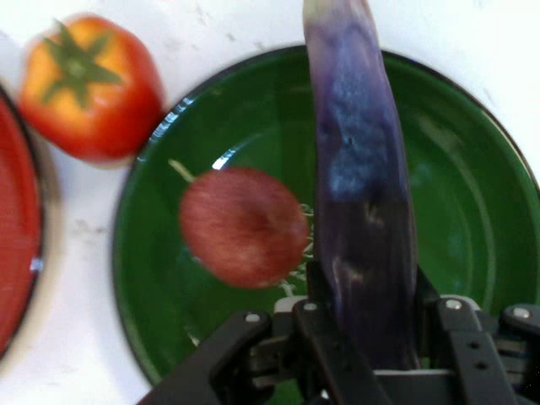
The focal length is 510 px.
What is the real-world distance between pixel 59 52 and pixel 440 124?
200 millimetres

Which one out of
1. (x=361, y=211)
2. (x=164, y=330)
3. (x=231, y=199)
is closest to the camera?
(x=361, y=211)

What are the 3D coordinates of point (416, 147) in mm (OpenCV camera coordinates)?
(82, -31, 289)

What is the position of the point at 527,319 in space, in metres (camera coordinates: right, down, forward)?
(0.068, 0.031, 0.135)

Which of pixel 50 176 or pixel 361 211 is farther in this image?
pixel 50 176

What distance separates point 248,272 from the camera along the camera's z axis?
0.794ft

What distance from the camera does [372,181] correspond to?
15.9 cm

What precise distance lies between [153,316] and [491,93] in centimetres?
22.9

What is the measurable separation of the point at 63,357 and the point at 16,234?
0.076m

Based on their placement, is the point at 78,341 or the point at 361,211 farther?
the point at 78,341

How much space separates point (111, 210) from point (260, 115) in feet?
0.341

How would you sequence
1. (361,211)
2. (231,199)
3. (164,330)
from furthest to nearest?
(164,330), (231,199), (361,211)

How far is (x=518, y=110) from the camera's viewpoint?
0.960ft

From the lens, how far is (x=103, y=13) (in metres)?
0.318

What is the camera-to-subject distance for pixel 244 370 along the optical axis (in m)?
0.127

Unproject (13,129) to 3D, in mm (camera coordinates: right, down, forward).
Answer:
(-140, -40, 281)

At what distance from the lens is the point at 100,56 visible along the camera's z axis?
25.1cm

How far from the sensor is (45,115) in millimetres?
254

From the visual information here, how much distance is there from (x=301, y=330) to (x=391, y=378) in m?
0.024

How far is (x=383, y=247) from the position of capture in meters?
0.155

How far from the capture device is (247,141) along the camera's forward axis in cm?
29.7

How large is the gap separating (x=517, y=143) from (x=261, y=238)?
6.29 inches
